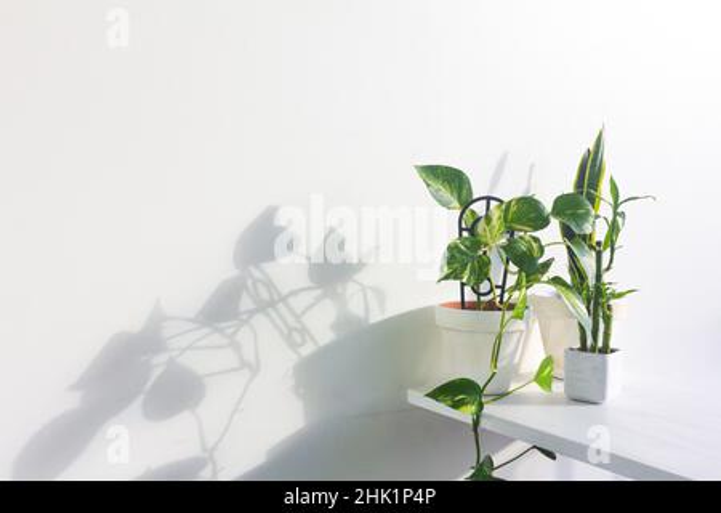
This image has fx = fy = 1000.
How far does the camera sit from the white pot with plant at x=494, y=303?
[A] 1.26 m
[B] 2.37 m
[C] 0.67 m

A

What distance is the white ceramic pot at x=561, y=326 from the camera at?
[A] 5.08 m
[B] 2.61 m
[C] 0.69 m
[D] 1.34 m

D

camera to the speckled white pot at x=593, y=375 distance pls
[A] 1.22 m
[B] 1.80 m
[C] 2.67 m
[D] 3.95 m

A

